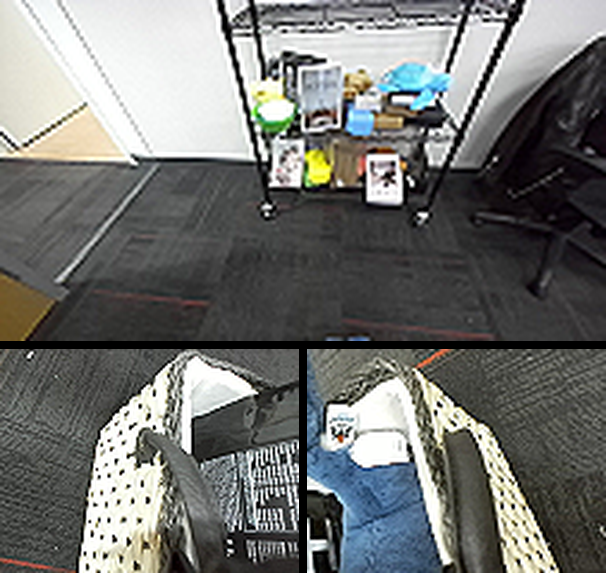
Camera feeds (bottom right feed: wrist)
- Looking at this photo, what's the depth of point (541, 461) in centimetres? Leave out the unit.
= 32.1
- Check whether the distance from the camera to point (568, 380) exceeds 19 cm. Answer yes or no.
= yes
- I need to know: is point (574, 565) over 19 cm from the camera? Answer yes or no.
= yes
